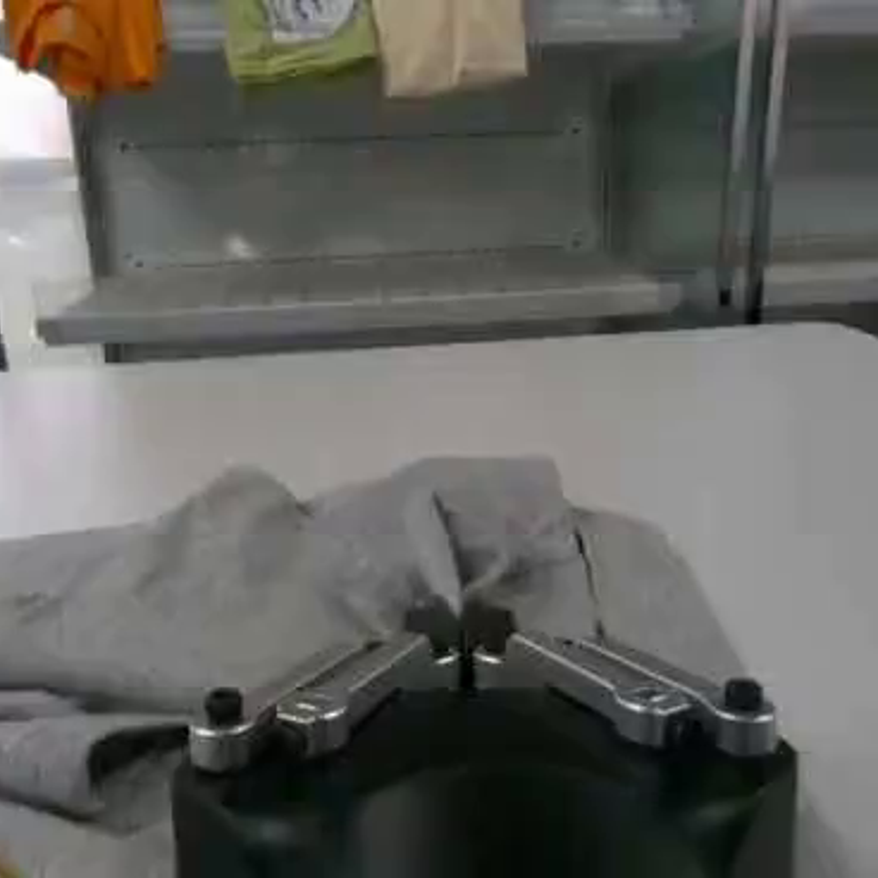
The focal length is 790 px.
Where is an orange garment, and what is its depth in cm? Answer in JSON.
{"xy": [91, 41], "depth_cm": 95.3}
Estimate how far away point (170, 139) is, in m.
1.35
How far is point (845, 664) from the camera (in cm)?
22.1
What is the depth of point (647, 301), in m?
1.15
